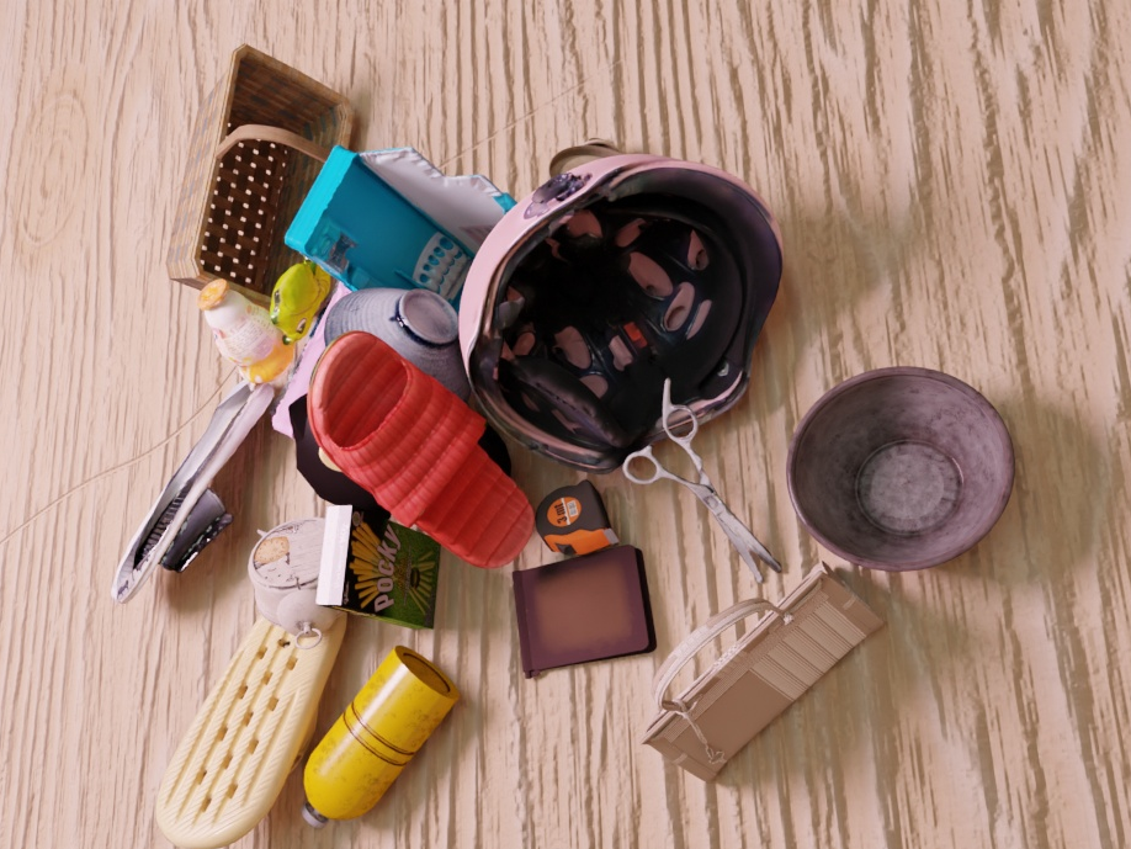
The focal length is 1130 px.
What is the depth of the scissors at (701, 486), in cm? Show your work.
Opposite edges: (667, 378), (778, 573)
Physical size across the view ≈ 17.0 cm
Apparent size = √((778 - 667)² + (573 - 378)²) = 224 px
Depth = focal length · physical size / apparent size = 1130 · 17.0 / 224 = 85.8 cm
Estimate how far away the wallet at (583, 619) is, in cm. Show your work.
Opposite edges: (517, 623), (649, 595)
Physical size across the view ≈ 11.1 cm
Apparent size = √((649 - 517)² + (623 - 595)²) = 135 px
Depth = focal length · physical size / apparent size = 1130 · 11.1 / 135 = 92.9 cm
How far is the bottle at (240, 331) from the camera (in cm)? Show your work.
Opposite edges: (208, 283), (281, 382)
Physical size across the view ≈ 11.8 cm
Apparent size = √((281 - 208)² + (382 - 283)²) = 123 px
Depth = focal length · physical size / apparent size = 1130 · 11.8 / 123 = 108.4 cm
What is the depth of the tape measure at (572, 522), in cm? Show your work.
Opposite edges: (537, 532), (605, 505)
Physical size across the view ≈ 6.0 cm
Apparent size = √((605 - 537)² + (532 - 505)²) = 73 px
Depth = focal length · physical size / apparent size = 1130 · 6.0 / 73 = 92.9 cm
